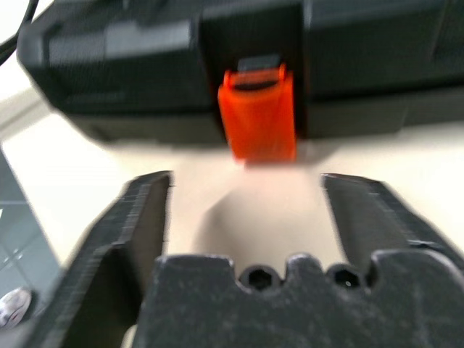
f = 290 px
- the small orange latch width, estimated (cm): 2.7
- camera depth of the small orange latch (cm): 9.9
